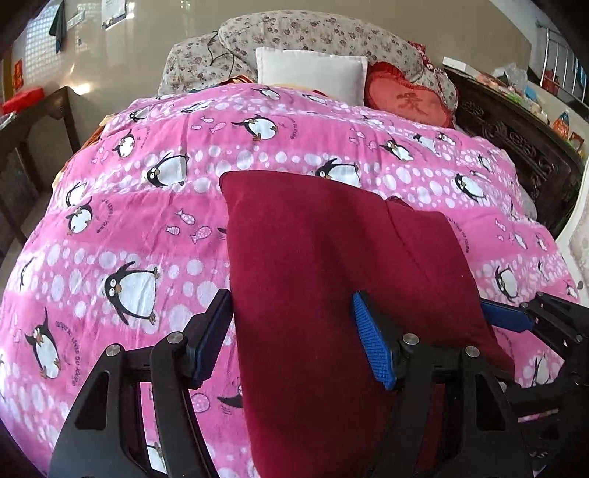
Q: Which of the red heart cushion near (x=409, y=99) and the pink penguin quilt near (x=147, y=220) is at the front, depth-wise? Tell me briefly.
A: The pink penguin quilt is closer to the camera.
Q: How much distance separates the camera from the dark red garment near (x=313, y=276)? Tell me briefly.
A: It's 110 mm away.
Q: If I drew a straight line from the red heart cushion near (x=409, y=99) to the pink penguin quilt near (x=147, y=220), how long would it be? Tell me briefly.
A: They're about 910 mm apart.
